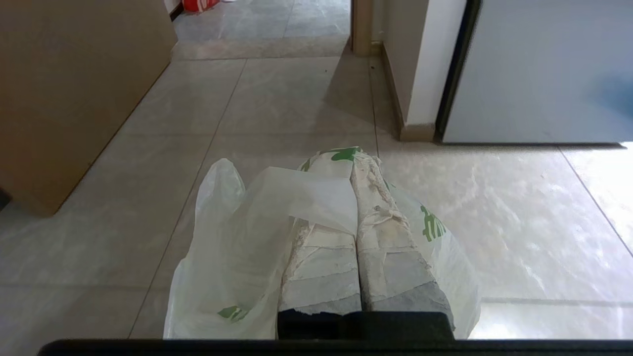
<question>Camera-to-spot at (250, 125) range? I need it in centimetres.</question>
<answer>I'd say 125.6 cm.</answer>
<question>the depth at the spot at (81, 66)? I need it in centimetres.</question>
<answer>The camera is 109.3 cm from the spot at (81, 66).</answer>
<question>Camera-to-spot at (402, 49) range? I need it in centimetres.</question>
<answer>Estimated at 114.0 cm.</answer>
<question>Is the spot at (487, 136) in excess of 50 cm from the lens? Return a boolean.</question>
<answer>true</answer>
<question>Need depth of the spot at (479, 120) from the camera. I need it in centimetres.</question>
<answer>The camera is 102.2 cm from the spot at (479, 120).</answer>
<question>Let me know the depth of the spot at (122, 164). I need it in centimetres.</question>
<answer>113.8 cm.</answer>
<question>Compute the depth of the spot at (291, 15) in camera coordinates. I need it in centimetres.</question>
<answer>Maybe 202.1 cm.</answer>
<question>how far is it the spot at (250, 125) to the spot at (487, 136)
I need it in centimetres.</question>
<answer>I get 85.5 cm.</answer>
